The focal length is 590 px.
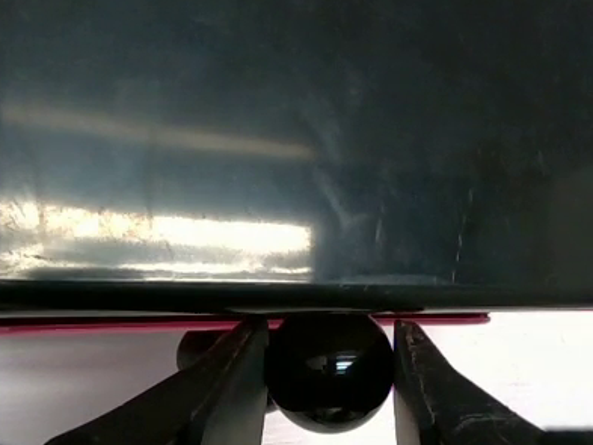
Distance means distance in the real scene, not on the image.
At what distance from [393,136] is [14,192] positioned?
79 mm

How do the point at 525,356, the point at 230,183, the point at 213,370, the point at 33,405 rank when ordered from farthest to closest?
the point at 525,356 → the point at 33,405 → the point at 230,183 → the point at 213,370

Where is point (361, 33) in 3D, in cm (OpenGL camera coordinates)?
(1.5, 4.2, -13.6)

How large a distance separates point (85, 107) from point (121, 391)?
17.6 centimetres

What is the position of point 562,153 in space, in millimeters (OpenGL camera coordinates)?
(67, 18, -145)

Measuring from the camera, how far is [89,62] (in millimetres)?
123

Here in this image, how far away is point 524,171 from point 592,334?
281mm

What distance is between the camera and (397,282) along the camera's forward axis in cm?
13.2

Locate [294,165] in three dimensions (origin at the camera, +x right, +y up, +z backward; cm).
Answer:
(0.0, 1.2, -13.0)

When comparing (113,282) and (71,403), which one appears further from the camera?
(71,403)

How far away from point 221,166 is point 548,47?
88mm

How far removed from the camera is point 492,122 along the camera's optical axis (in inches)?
5.56

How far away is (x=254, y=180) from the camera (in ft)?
0.420

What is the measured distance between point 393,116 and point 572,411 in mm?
303

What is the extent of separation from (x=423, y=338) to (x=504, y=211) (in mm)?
39

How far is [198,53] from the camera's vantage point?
128 mm

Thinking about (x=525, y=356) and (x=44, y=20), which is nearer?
(x=44, y=20)

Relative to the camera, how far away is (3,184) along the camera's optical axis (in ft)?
0.386

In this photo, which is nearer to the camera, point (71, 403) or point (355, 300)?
point (355, 300)

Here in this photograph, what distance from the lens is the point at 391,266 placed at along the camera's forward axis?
132 mm

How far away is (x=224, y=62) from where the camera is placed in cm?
12.9

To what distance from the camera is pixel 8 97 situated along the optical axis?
120 mm

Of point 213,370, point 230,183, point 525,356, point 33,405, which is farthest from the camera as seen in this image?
point 525,356
